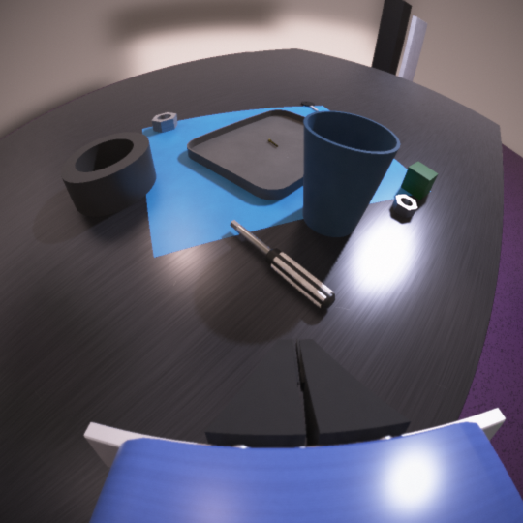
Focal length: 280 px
Which ways, and how much each, should the gripper shift so its fingertips land on the cube? (in cm) Spell it out.
Eighteen centimetres to the right, then six centimetres up, then twenty-three centimetres forward
What planar move lines the claw up with the nut at (x=402, y=208), no forward motion? (in cm) Spell it out.
Fourteen centimetres to the right, then three centimetres up
With 80 centimetres more along my pointing direction, would I still be short of the nut at (x=165, y=123)? True or false?
False
What's the depth to the nut at (x=402, y=208)? (in cm) Spell it out.
Twenty-nine centimetres
how far to strafe and how far to raise or lower to aim at pixel (x=201, y=133)
(in cm) Spell it out.
Twelve centimetres to the left, then twelve centimetres up
which way to nudge the arm for the nut at (x=165, y=123), left or right
Left
